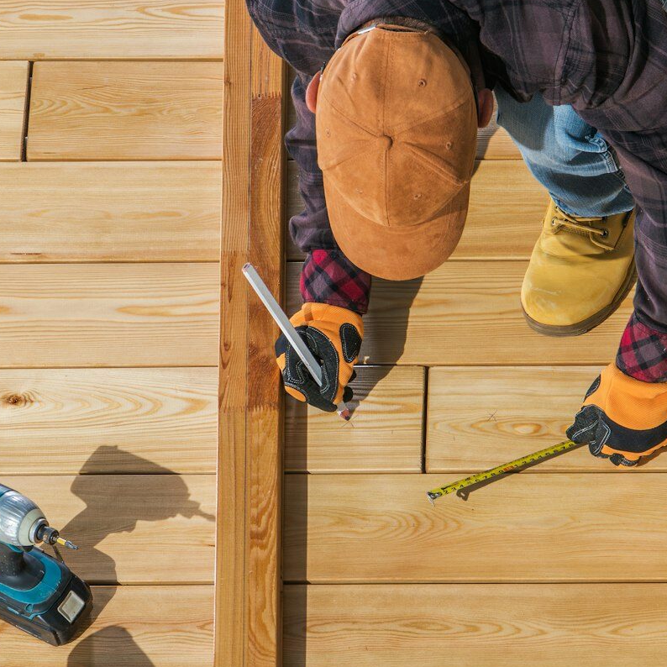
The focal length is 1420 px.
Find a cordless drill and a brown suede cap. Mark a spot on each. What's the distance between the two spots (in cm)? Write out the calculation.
Cordless drill: pixel (17, 558), depth ~ 175.3 cm
Brown suede cap: pixel (396, 149), depth ~ 127.0 cm
Gap in the image plane ~ 70.4 cm
Depth gap = 175.3 - 127.0 = 48.3 cm
Total distance = sqrt(gap in the image plane**2 + depth gap**2) = sqrt(70.4**2 + 48.3**2) = 85.4 cm
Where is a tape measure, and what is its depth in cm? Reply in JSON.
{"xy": [501, 471], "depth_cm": 180.5}
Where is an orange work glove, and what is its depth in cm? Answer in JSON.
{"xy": [626, 417], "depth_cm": 174.2}
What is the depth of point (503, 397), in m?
1.835
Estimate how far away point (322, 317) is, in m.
1.779
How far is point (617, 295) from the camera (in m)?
1.835
